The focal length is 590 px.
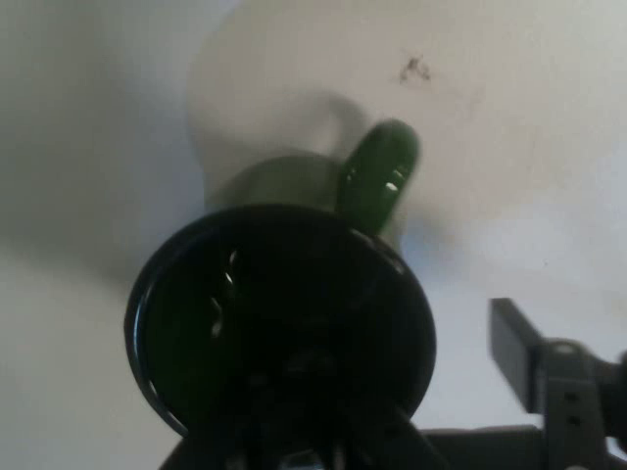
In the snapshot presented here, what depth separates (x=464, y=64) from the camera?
206 millimetres

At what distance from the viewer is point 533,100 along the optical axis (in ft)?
0.687

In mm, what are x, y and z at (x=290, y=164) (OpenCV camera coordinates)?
(-9, -26, 225)

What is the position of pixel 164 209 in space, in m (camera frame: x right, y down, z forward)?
(-0.060, -0.010, 0.235)

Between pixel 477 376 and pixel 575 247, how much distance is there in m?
0.071

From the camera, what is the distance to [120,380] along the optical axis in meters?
0.273

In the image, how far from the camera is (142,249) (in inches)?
9.59

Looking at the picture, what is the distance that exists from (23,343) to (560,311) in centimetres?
23.2

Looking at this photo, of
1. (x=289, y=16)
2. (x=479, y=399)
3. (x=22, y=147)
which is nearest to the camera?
(x=289, y=16)

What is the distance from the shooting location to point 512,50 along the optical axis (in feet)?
0.665

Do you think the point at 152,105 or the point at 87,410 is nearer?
the point at 152,105

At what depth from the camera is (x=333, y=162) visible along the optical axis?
8.78 inches

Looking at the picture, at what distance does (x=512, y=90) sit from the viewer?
208 mm

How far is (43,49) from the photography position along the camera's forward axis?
21.1cm

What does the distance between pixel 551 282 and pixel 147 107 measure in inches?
6.72

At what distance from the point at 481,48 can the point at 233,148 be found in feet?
0.310

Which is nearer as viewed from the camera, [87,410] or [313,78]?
[313,78]

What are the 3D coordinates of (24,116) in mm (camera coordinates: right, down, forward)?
(-108, -44, 222)

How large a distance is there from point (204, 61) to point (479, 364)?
168mm

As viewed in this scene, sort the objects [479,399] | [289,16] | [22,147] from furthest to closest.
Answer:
[479,399] > [22,147] > [289,16]

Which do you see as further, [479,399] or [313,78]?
[479,399]

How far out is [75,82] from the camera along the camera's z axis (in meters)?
0.216

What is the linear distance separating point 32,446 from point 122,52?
0.200 meters
